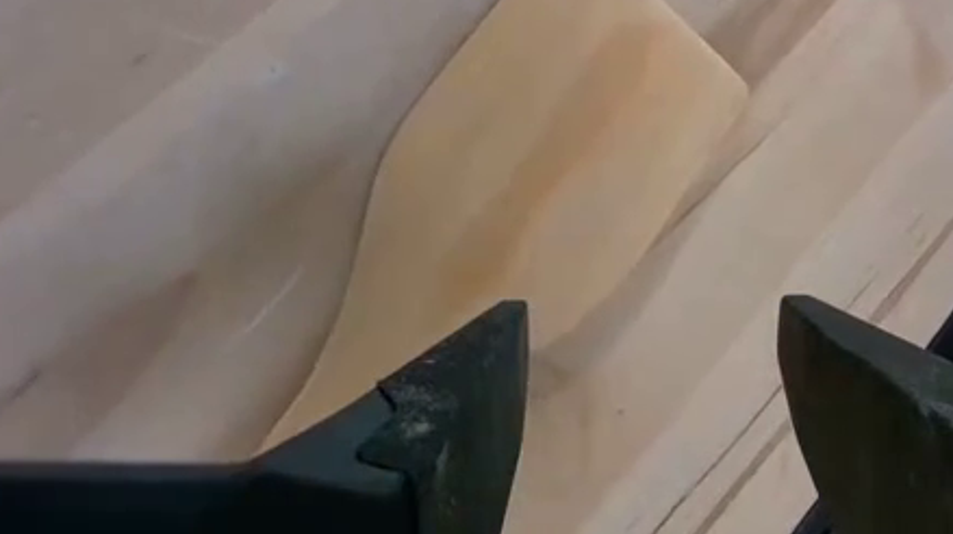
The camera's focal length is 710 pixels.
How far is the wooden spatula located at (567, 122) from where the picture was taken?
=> 165 millimeters
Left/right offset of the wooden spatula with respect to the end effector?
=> 13 millimeters left
